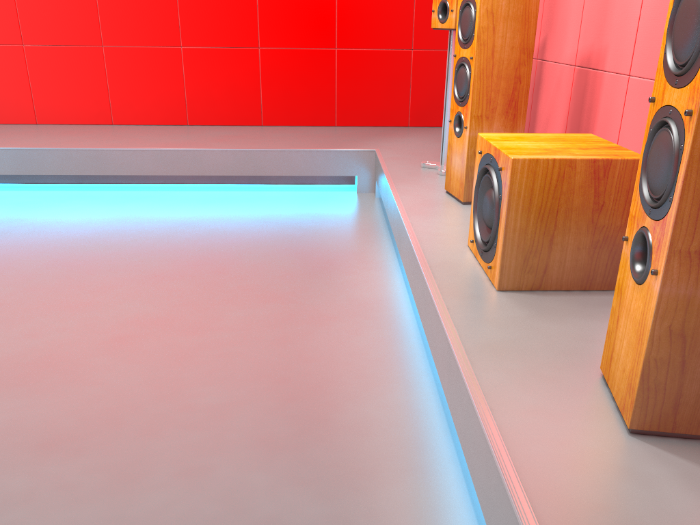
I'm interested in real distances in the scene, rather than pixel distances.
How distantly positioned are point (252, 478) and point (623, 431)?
0.75 meters

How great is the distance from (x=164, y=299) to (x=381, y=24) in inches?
102

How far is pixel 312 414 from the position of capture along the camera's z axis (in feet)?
4.98

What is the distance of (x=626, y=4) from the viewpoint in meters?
2.15

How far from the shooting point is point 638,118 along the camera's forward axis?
2.08 metres

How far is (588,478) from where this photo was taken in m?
0.96

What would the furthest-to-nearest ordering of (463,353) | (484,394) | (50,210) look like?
(50,210) > (463,353) > (484,394)

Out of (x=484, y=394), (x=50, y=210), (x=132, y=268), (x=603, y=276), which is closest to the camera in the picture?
(x=484, y=394)

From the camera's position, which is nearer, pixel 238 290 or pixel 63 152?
pixel 238 290

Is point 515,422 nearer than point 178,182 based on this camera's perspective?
Yes

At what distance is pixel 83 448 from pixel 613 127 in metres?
2.03

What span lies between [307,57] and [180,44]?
0.82 metres

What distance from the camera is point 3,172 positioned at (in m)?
3.37

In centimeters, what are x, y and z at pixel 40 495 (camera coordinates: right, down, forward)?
(-64, 48, 125)

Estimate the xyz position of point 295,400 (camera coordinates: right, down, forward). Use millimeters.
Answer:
(-141, 358, 1574)

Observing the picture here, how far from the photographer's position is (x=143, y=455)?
137cm

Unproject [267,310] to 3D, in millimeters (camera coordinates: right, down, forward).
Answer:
(-280, 164, 2059)

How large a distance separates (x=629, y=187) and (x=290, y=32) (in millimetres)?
2917

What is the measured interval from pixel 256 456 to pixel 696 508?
0.87 meters

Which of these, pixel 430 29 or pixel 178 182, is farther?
pixel 430 29

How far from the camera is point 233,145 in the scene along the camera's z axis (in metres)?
3.45

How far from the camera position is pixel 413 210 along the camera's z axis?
2.31 metres

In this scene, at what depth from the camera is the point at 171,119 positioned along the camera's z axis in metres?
4.08
